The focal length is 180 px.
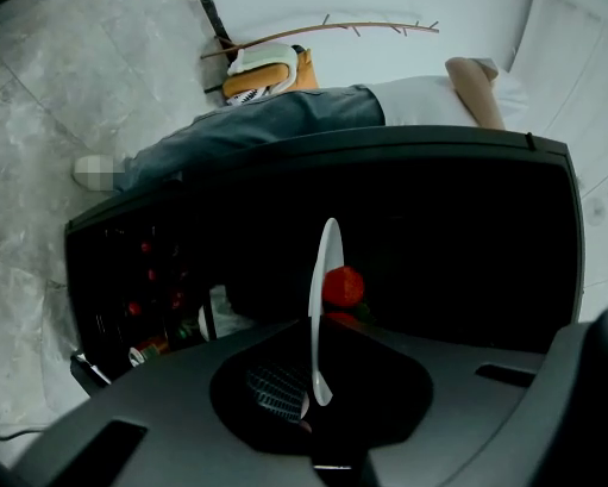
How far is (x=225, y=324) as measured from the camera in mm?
329

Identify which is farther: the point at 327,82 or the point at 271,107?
the point at 327,82

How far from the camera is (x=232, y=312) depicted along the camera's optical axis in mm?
356

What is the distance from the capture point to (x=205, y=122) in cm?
26.6

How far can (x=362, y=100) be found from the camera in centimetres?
25.5

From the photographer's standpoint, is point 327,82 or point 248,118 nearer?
point 248,118

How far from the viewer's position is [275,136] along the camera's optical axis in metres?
0.276

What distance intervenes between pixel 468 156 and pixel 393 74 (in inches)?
67.19

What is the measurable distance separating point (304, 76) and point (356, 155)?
1.199 metres

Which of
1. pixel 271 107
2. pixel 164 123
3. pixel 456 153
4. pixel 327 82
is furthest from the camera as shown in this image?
pixel 327 82

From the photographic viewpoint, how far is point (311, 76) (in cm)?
89.7

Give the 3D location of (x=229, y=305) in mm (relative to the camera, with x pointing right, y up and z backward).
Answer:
(-160, -133, -364)

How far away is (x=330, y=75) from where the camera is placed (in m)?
1.094

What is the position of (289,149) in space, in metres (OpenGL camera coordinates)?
(-0.013, 0.078, -0.138)

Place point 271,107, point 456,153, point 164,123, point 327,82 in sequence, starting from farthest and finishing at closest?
point 327,82 > point 164,123 > point 271,107 > point 456,153

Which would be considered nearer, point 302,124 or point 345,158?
point 345,158

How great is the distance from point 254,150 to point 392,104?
28.6cm

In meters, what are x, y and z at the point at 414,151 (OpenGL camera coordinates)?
(0.088, 0.073, -0.119)

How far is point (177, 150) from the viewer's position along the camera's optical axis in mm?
282

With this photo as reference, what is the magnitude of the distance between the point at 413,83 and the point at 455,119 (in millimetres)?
122

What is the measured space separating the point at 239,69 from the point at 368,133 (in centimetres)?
111.8

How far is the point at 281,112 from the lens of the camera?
0.257 m

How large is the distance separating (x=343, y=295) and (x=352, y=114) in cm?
29.2
